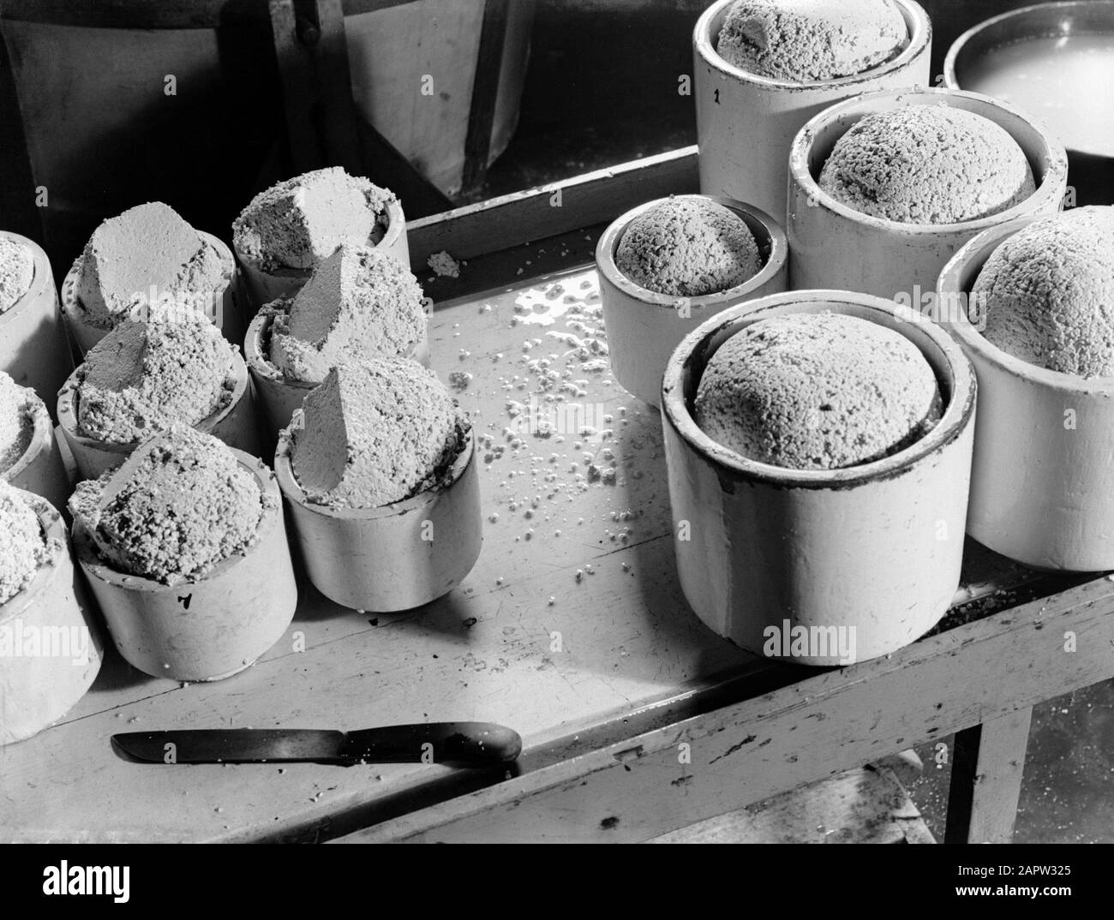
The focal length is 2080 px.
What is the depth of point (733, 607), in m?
1.321
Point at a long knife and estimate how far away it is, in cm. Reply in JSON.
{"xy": [330, 745], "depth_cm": 130.3}
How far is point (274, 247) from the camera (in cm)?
152.1
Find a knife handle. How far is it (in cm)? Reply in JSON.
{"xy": [434, 744], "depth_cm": 129.9}
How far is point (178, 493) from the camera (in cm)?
129.6
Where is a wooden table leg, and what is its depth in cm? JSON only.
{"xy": [987, 779], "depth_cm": 157.9}
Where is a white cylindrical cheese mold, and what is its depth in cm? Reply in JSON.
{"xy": [819, 518], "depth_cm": 123.7}
